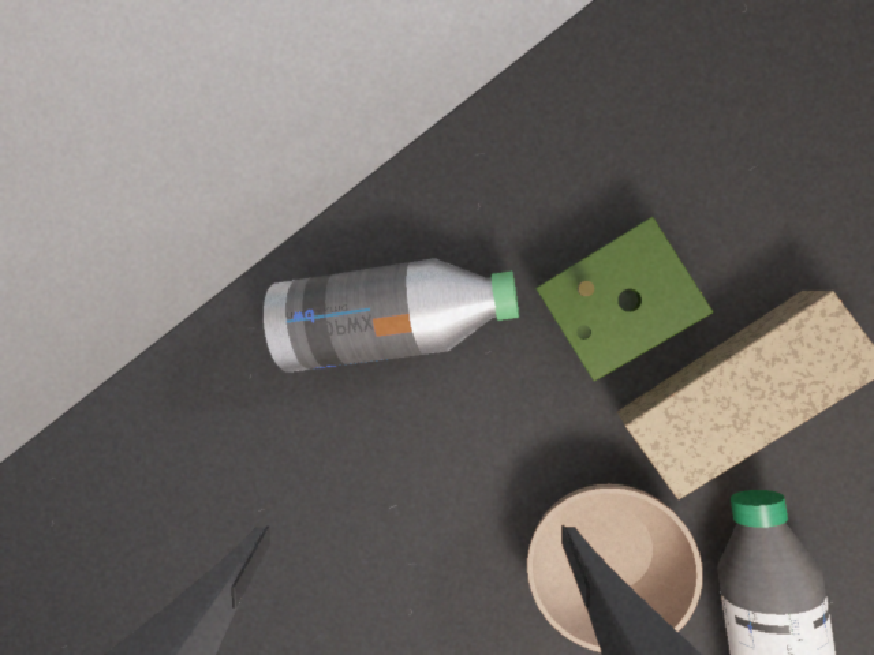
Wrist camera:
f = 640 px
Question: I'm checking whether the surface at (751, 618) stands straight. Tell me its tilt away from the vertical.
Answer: 49 degrees.

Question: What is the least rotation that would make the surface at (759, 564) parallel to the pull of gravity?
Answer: 53 degrees.

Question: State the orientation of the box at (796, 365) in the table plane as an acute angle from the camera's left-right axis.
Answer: 36 degrees.

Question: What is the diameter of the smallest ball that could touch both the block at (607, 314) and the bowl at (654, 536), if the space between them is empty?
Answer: 7 cm.

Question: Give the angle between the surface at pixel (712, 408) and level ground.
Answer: 0 degrees.

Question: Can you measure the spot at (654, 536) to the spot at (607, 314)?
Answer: 15 cm.

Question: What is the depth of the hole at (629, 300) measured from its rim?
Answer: 2 cm.

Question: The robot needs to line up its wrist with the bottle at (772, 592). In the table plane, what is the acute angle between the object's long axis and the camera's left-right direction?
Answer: 80 degrees.

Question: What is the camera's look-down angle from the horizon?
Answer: 80 degrees.

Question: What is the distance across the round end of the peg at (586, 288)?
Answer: 1 cm.

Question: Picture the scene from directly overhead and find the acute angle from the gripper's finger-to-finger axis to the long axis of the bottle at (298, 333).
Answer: 8 degrees.

